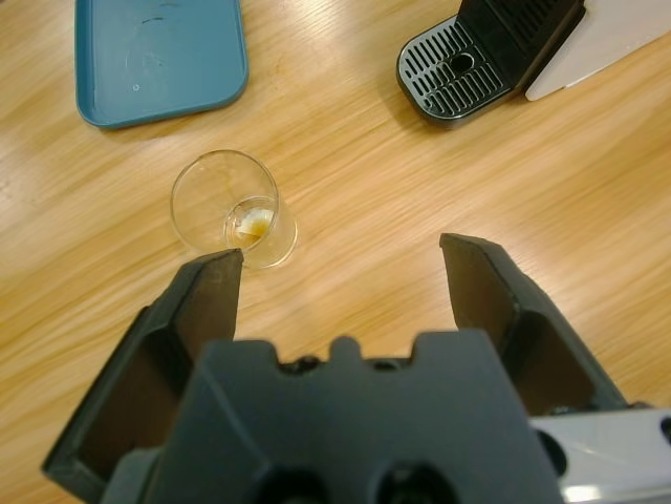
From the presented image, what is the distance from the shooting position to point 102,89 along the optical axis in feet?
0.988

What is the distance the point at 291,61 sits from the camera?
0.297 m

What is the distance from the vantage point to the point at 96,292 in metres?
0.284

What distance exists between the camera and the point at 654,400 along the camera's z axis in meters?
0.251

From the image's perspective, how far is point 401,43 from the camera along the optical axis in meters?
0.294

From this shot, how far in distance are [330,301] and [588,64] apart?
297 mm

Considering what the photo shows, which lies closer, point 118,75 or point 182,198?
point 182,198

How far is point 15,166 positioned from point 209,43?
0.230 meters

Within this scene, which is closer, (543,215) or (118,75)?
(543,215)

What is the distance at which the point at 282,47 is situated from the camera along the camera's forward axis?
0.982 ft

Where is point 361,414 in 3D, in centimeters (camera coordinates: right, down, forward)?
(0.3, 2.1, 4.7)

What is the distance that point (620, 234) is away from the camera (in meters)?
0.266

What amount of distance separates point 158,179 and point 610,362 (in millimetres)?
429

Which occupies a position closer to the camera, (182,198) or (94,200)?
(182,198)

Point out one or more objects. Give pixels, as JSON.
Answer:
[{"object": "glass tumbler", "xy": [233, 208]}]

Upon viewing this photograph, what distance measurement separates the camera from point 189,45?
0.989 ft

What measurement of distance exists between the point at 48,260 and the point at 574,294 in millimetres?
475

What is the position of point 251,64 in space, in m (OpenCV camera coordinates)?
(-0.088, -0.200, 0.299)
